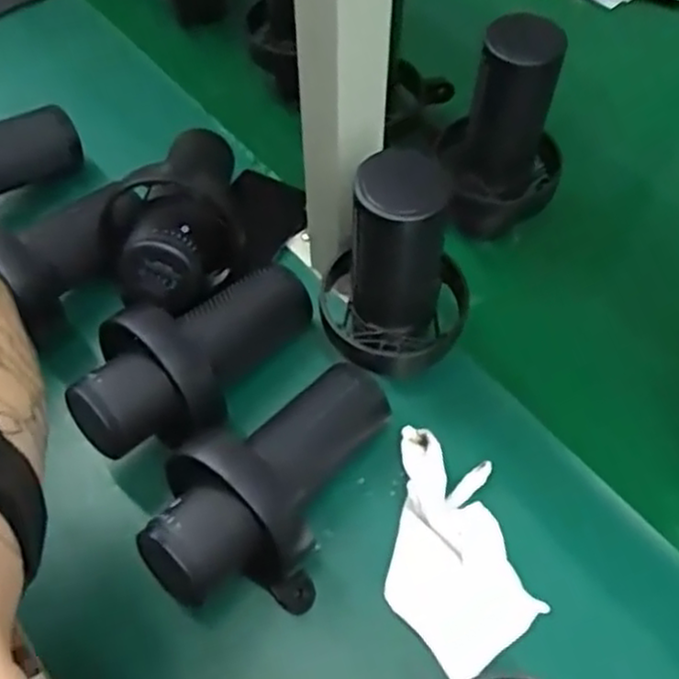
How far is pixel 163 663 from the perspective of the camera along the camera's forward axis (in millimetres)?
453

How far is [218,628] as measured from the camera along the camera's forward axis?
1.503ft

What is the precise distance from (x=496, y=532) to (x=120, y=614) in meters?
0.247

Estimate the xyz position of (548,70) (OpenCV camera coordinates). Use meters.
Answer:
(0.138, -0.179, 0.486)

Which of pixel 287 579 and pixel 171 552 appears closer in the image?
pixel 171 552

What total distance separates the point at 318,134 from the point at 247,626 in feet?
1.015

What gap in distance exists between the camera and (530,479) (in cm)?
47.7

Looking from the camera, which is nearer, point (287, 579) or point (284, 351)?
point (287, 579)

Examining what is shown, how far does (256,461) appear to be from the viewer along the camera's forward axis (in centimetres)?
41.9

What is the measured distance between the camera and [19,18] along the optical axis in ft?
2.416

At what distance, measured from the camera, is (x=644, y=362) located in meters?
0.845

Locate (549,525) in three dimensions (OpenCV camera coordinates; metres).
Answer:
(0.133, 0.118, 0.464)

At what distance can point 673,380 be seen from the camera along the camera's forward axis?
833mm

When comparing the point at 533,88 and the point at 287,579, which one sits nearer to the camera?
the point at 287,579

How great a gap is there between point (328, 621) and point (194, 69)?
0.647 m

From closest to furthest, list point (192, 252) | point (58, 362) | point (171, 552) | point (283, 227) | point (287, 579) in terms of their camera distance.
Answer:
point (171, 552) → point (287, 579) → point (192, 252) → point (58, 362) → point (283, 227)

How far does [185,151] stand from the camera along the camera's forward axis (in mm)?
570

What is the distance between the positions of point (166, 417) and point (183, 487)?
53 millimetres

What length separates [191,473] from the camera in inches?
16.24

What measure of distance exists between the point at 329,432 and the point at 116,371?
0.447ft

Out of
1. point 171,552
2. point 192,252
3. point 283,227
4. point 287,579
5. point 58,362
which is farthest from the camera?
point 283,227

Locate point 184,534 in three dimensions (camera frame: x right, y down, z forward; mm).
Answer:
(-84, 106, 393)

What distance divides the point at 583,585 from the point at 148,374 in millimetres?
296
